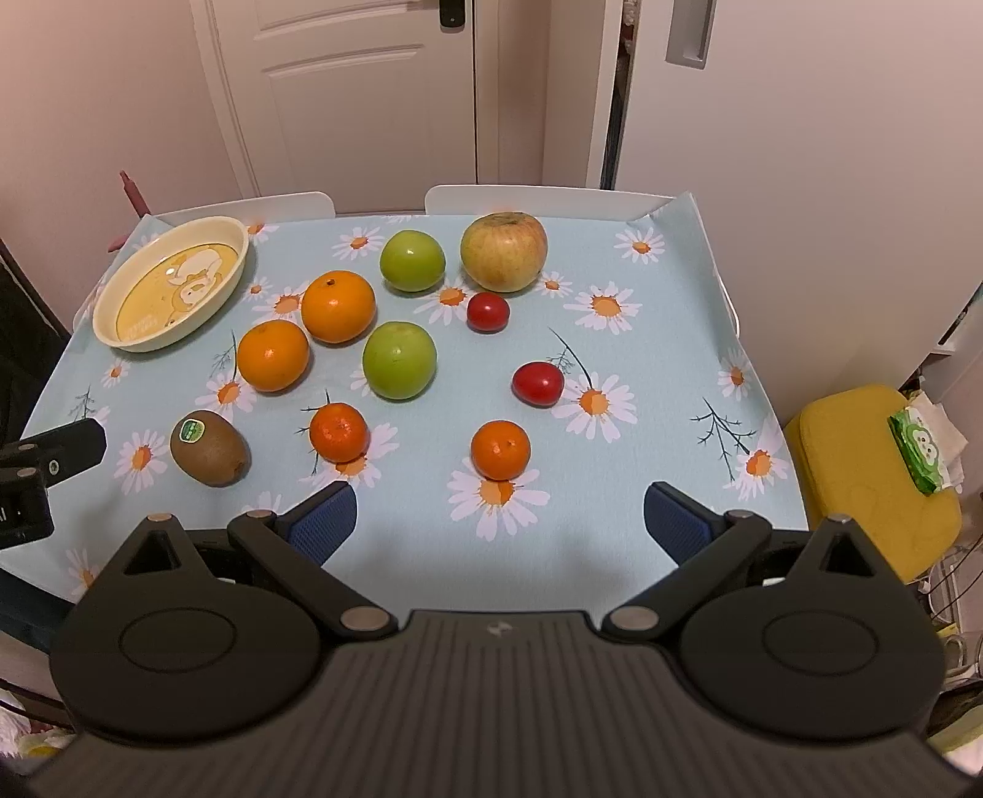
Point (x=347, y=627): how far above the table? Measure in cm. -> 20.8 centimeters
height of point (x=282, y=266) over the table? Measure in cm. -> 0.0 centimeters
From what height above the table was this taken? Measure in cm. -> 27.3 centimeters
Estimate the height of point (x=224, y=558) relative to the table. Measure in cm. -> 18.9 centimeters
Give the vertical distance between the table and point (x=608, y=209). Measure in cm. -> 1.6 centimeters
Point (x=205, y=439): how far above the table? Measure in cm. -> 3.6 centimeters
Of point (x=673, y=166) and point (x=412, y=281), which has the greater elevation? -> point (x=673, y=166)
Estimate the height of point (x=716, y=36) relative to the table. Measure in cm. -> 21.7 centimeters
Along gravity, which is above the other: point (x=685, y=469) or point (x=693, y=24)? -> point (x=693, y=24)
